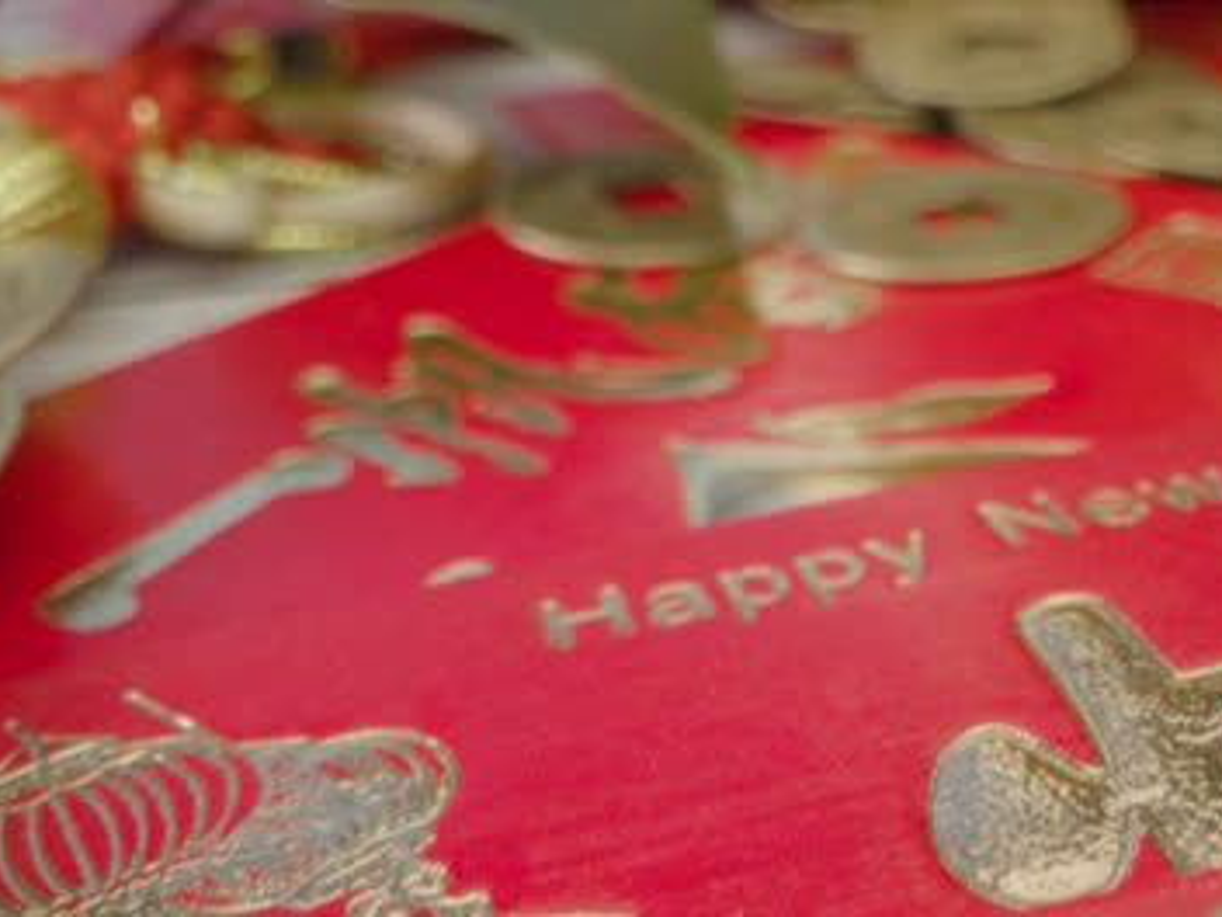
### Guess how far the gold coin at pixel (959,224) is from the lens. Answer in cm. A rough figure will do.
21 cm.

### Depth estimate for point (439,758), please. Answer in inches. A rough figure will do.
6 in.

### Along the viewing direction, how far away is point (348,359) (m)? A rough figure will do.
Point (348,359) sits about 0.20 m away.

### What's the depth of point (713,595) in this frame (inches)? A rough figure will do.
Depth: 7 in.

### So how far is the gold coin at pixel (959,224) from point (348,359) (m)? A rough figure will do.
It comes to 0.05 m.

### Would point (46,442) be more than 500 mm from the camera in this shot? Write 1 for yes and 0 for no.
0

